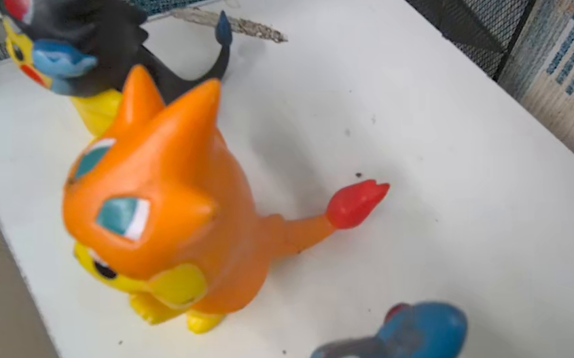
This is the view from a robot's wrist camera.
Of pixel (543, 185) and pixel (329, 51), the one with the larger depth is pixel (329, 51).
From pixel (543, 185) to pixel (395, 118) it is 2.7 inches.
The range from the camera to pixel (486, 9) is 19.6 inches.
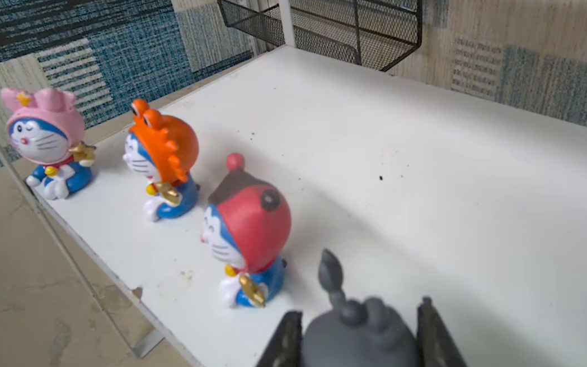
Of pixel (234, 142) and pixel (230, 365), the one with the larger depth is pixel (234, 142).
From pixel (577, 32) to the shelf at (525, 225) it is 13.0 inches.
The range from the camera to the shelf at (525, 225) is 5.8 inches.
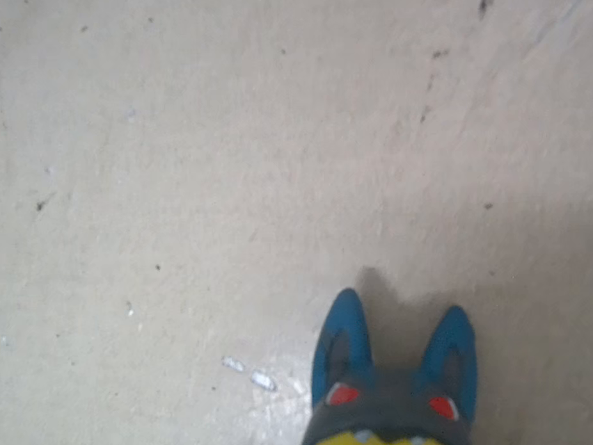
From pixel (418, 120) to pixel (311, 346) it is 2.3 inches.
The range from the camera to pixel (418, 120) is 3.8 inches.
